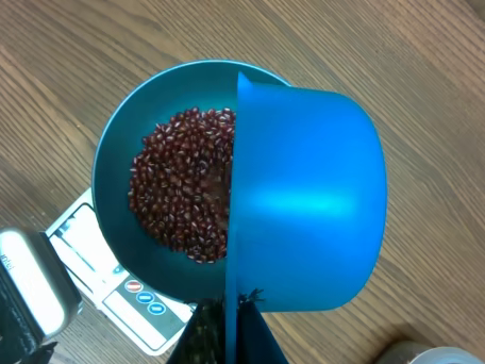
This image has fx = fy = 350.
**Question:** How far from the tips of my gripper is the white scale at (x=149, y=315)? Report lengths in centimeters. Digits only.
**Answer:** 24

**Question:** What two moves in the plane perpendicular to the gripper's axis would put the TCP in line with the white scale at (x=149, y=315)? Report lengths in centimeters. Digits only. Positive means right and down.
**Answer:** [-8, 16]

